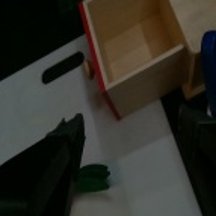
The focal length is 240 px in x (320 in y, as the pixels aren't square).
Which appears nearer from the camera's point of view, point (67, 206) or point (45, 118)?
point (67, 206)

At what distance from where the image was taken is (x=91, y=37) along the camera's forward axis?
32.1 centimetres

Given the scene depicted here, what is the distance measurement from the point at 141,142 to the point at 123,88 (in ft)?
0.298

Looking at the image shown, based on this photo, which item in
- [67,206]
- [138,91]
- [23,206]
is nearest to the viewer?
[23,206]

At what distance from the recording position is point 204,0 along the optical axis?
0.279 m

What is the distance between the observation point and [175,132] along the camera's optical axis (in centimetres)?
36.0

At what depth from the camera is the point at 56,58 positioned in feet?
1.476

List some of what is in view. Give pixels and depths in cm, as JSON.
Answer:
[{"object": "white mat", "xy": [33, 114], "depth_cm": 43.0}]

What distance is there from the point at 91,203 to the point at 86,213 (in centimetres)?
1.3

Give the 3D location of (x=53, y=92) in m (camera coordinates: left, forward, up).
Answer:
(0.098, 0.433, 0.021)

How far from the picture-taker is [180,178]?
34.0 cm

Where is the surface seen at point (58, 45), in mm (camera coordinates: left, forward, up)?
(95, 456, 89)

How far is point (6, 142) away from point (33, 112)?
0.061 metres

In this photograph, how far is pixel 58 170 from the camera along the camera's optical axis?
0.101 meters

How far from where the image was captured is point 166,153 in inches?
13.98

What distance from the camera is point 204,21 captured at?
27.2 centimetres

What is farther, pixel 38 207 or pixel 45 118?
pixel 45 118

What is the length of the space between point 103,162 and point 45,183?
293 mm
